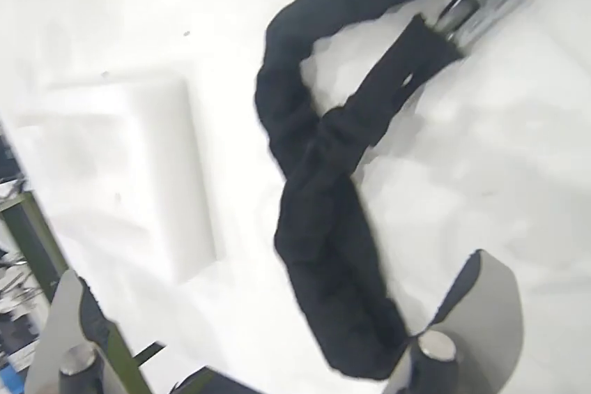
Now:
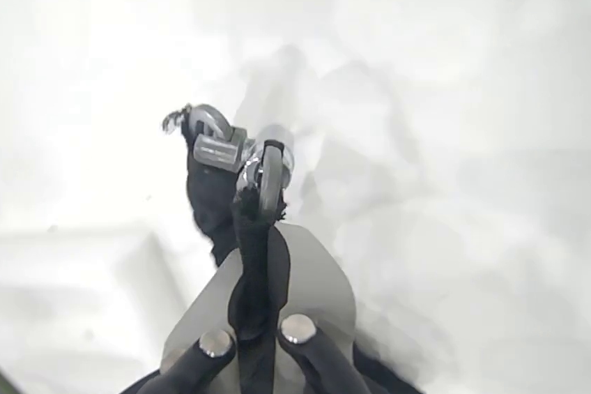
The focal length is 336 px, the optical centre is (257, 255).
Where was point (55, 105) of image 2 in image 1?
out of view
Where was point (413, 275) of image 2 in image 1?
[448, 151]
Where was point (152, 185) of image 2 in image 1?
[191, 15]
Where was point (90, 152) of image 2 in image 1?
out of view
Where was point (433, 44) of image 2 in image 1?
out of view
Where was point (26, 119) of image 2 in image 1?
out of view
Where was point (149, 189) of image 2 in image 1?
[188, 21]
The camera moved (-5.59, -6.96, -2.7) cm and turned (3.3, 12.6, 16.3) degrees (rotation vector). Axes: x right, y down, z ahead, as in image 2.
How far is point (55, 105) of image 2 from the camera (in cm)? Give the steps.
Same point in image 1: out of view, so can't triangulate
Depth by eye ≈ 21.4 cm
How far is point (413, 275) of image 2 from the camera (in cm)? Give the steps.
Same point in image 1: (448, 151)
Lens distortion: small
Without the rotation = (448, 151) rotated by (-3.3, -12.6, -16.3) degrees = (329, 145)
Parallax in y = 145 − 275 = -130 px
Pixels from centre = 145 − 255 = -110 px
Depth = (focal length × move down − pixels from centre × move ahead) ÷ parallax = (336 × (-6.96) − (-110) × (-2.7)) ÷ (-130) = (-2338.56 − 297) ÷ (-130) = -2635.56 ÷ (-130) = 20.3 cm
